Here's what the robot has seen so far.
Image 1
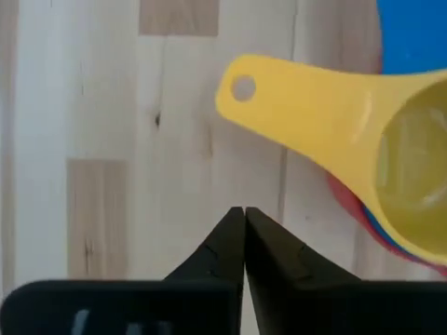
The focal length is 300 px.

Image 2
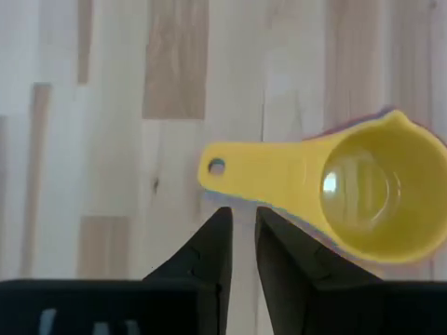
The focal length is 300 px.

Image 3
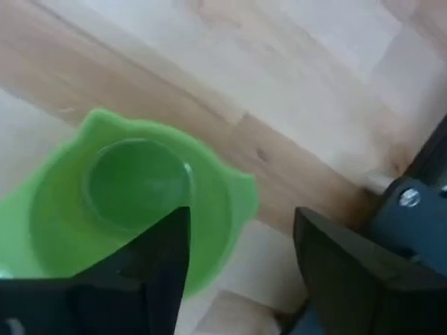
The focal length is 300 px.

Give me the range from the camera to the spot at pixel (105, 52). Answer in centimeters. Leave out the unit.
11.9

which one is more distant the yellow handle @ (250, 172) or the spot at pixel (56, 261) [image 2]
spot at pixel (56, 261)

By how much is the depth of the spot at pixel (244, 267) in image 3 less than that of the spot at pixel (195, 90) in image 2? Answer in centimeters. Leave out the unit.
5.7

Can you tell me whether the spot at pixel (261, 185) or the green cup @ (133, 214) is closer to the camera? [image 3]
green cup @ (133, 214)

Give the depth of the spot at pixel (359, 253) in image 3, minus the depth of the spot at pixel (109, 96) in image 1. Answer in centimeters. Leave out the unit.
-10.7

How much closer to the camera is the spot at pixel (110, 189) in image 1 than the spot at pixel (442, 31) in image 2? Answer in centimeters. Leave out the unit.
4.5

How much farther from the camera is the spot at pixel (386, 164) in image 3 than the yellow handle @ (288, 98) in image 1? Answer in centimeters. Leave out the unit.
5.8

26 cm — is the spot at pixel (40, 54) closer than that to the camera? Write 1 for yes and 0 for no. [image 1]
1

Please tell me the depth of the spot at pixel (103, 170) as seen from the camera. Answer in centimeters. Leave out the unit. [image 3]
12.2

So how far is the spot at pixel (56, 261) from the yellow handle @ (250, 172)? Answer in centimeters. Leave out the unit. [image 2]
15.8

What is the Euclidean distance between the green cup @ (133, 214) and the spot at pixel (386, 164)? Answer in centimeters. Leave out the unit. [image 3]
14.3

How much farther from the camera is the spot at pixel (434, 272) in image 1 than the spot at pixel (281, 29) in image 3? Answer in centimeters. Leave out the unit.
4.3

